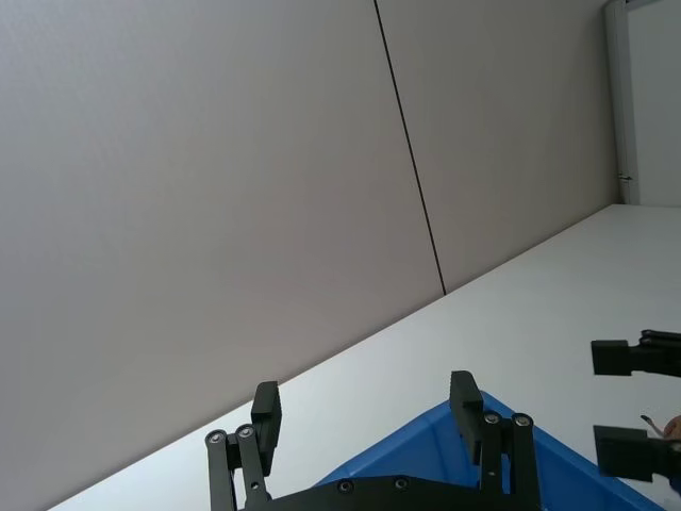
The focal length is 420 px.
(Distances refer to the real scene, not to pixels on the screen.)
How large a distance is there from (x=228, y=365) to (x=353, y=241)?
228 mm

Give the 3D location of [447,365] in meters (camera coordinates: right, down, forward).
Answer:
(0.124, 0.137, 0.492)

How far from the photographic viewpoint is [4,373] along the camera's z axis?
0.409 metres

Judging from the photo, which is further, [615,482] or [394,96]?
[394,96]

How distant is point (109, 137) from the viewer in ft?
1.397

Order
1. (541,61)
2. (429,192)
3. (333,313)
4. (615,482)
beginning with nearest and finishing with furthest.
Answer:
1. (615,482)
2. (333,313)
3. (429,192)
4. (541,61)

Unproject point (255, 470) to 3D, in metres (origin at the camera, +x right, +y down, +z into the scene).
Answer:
(-0.029, 0.074, 0.140)

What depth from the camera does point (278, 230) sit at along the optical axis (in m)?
0.523

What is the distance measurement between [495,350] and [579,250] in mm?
293

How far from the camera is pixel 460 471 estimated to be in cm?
33.6

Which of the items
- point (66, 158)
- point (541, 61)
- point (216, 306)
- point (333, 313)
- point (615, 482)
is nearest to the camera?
point (615, 482)

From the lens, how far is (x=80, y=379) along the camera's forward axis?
0.442 metres

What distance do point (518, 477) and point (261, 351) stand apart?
0.436 metres

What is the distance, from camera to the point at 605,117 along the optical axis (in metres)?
0.757

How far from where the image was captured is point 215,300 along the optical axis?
1.640ft

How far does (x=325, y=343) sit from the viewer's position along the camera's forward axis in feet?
1.895

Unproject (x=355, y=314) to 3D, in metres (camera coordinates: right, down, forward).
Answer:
(0.019, 0.092, 0.592)

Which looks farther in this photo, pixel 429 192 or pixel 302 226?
pixel 429 192

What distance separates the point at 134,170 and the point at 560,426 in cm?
48.3

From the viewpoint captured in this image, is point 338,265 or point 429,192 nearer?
point 338,265

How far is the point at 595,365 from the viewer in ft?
0.765

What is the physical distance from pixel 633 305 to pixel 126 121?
614mm

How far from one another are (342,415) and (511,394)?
7.03 inches
